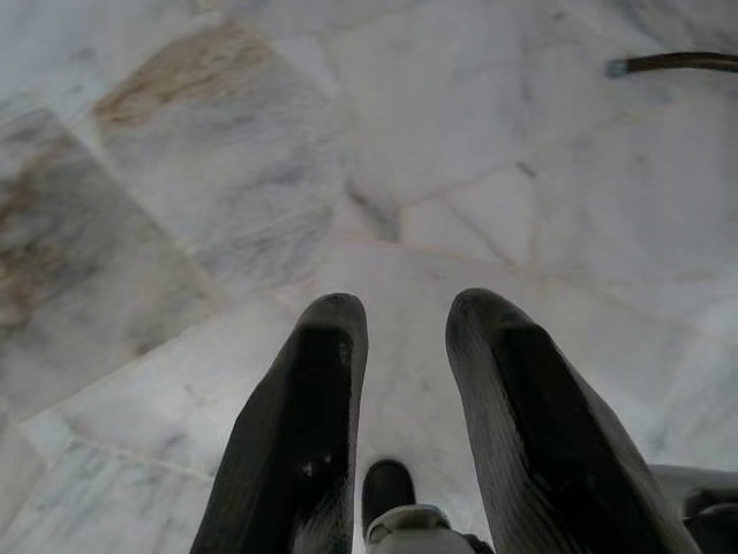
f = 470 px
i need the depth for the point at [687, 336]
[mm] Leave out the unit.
685
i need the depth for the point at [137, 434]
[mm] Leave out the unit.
633
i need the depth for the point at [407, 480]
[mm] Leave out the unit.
608
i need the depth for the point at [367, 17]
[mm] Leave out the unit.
810
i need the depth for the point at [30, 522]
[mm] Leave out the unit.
610
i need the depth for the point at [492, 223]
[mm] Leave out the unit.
710
